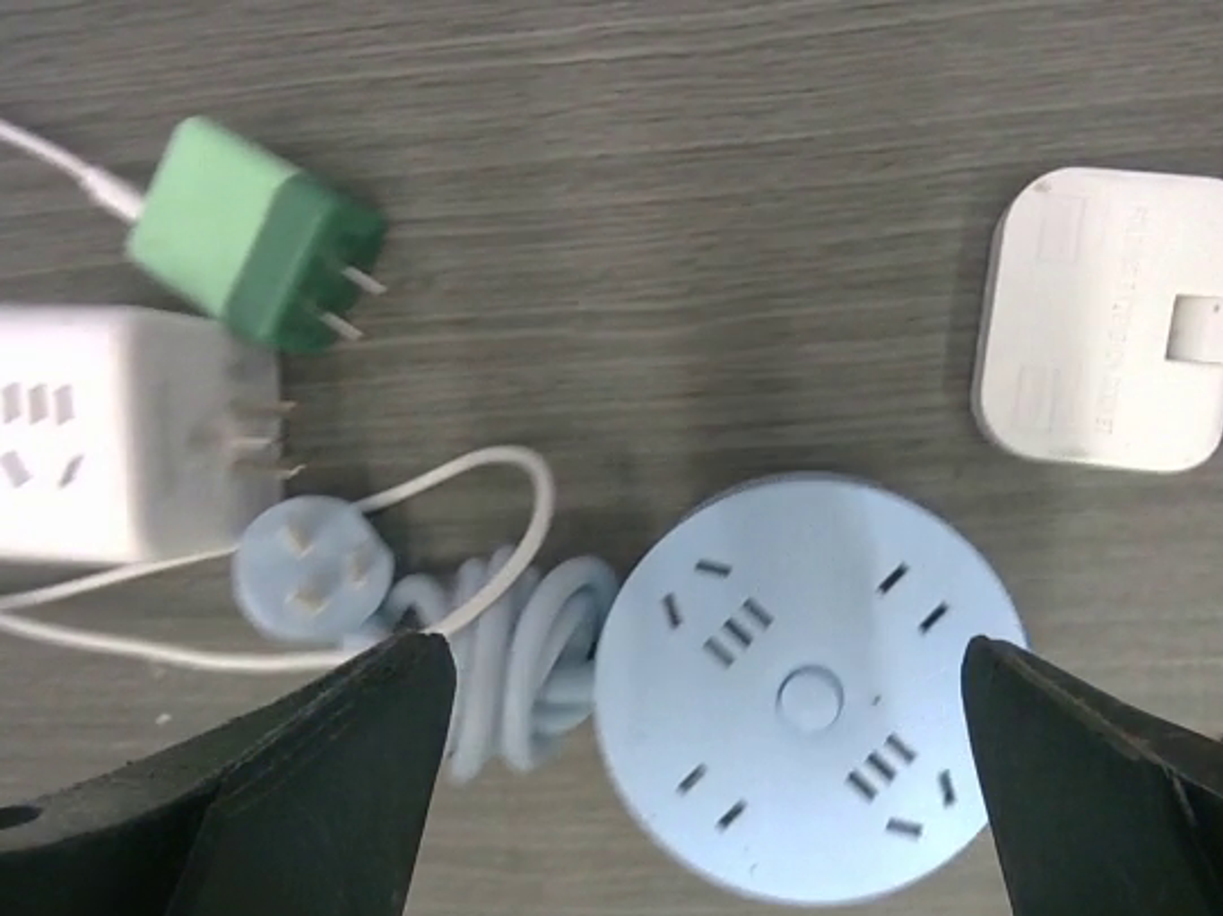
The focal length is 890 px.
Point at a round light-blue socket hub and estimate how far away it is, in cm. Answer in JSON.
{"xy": [808, 686], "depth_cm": 20.1}
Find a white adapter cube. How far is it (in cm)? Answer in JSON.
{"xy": [114, 430], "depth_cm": 18.6}
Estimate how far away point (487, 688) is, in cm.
20.0
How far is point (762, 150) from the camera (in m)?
0.22
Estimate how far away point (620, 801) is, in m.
0.24
